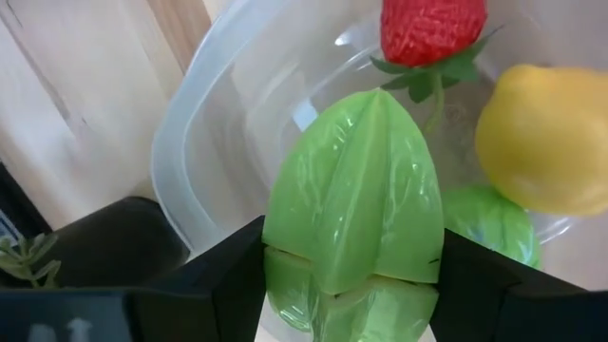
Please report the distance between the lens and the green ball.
10.4 centimeters
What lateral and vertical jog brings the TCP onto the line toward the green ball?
4.9 centimeters to the right and 0.6 centimeters up
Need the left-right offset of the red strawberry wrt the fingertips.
2.5 centimeters to the right
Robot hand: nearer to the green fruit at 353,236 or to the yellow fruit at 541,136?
the green fruit
